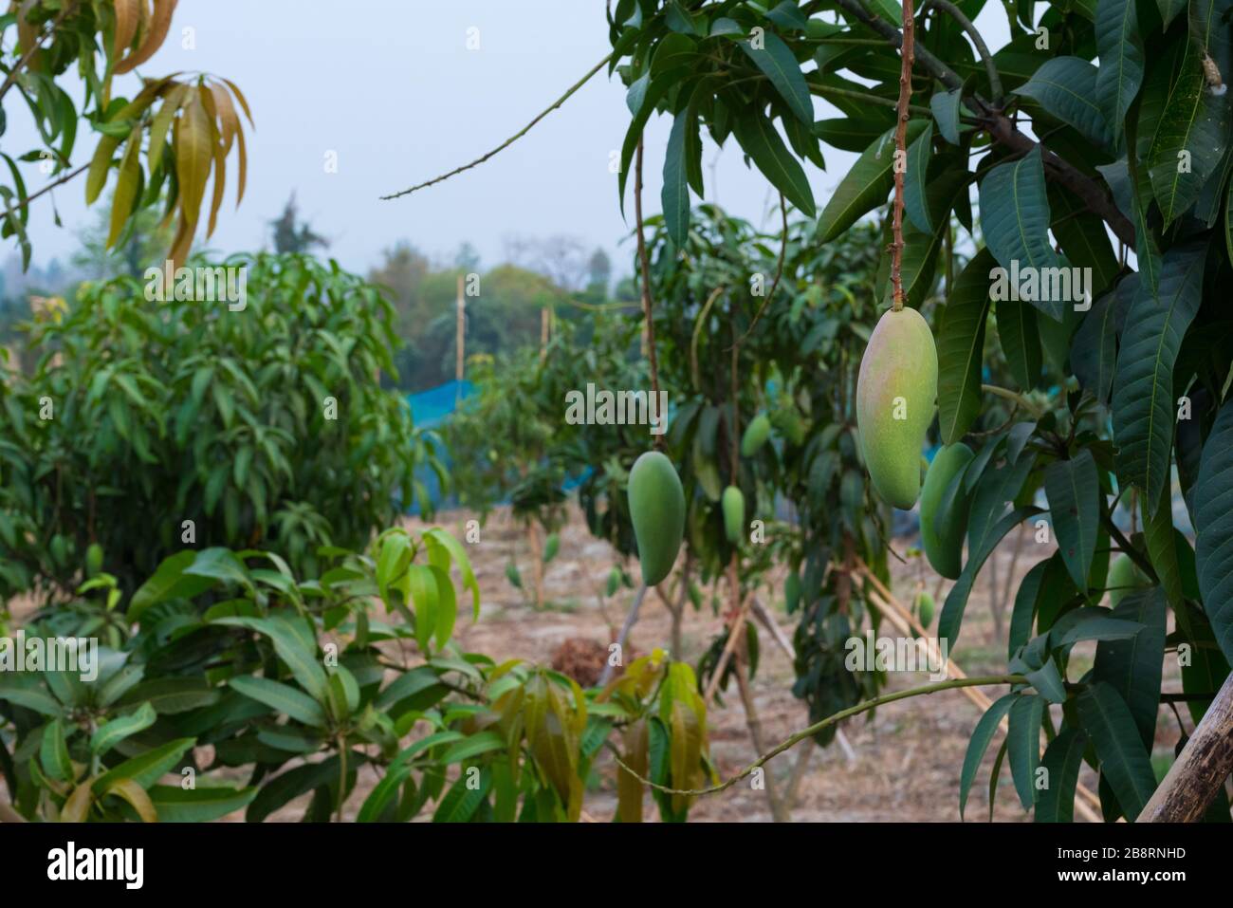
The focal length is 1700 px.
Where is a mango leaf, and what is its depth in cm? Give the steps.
Location: (1154, 369)
Opposite edges: (1134, 483), (1176, 249)
Span in the image = sqrt((1176 - 1134)**2 + (483 - 249)**2) = 238 px
Actual span ~ 16.1 cm
Distance = focal length * actual span / span in the image = 1700 * 16.1 / 238 = 115.0 cm
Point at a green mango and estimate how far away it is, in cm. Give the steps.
Location: (895, 402)
Opposite edges: (891, 504), (903, 308)
Span in the image = sqrt((903 - 891)**2 + (504 - 308)**2) = 196 px
Actual span ~ 11.9 cm
Distance = focal length * actual span / span in the image = 1700 * 11.9 / 196 = 103.2 cm
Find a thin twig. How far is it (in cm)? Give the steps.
Location: (833, 722)
Opposite edges: (648, 784), (1023, 678)
Span in the image = sqrt((1023 - 648)**2 + (784 - 678)**2) = 390 px
Actual span ~ 25.4 cm
Distance = focal length * actual span / span in the image = 1700 * 25.4 / 390 = 110.7 cm
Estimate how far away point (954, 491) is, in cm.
145.6
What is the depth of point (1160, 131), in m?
1.11
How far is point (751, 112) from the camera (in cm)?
138.0
